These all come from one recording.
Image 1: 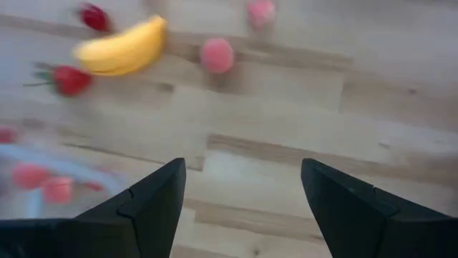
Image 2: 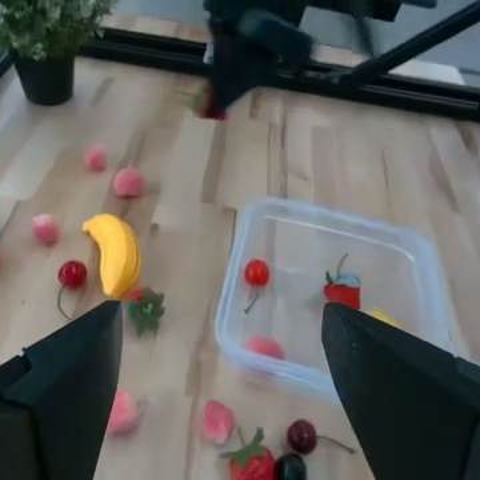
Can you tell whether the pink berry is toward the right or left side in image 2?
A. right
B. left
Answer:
B
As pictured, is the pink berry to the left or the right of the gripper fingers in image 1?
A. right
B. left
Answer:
B
